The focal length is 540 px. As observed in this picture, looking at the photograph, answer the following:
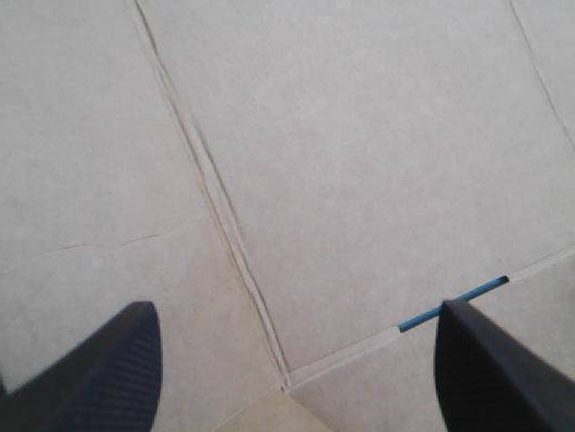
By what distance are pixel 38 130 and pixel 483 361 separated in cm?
19.2

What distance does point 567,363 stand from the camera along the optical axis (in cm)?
26.4

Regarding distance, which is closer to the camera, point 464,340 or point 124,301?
point 464,340

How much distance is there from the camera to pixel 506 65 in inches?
10.73

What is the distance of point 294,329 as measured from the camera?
0.804 feet

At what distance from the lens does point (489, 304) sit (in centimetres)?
26.0

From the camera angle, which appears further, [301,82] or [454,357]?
[301,82]

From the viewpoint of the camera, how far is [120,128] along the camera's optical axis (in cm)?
23.1

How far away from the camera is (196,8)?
0.25m

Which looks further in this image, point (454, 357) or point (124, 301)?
point (124, 301)

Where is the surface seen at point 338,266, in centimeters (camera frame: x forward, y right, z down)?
(25.1, 2.4, 2.3)

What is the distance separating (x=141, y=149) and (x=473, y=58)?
0.17 m

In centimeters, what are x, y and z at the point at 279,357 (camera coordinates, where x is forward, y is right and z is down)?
(24.2, -0.4, 6.3)

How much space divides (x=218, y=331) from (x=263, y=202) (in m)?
0.06

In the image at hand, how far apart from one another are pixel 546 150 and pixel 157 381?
23.1 centimetres

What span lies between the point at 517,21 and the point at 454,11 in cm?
3.5

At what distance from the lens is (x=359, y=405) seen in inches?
9.75

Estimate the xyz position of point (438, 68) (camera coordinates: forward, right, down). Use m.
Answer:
(0.267, 0.075, -0.074)

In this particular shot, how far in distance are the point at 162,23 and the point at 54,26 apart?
45mm

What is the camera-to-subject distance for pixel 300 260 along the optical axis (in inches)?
9.76

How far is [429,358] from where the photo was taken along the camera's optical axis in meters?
0.25
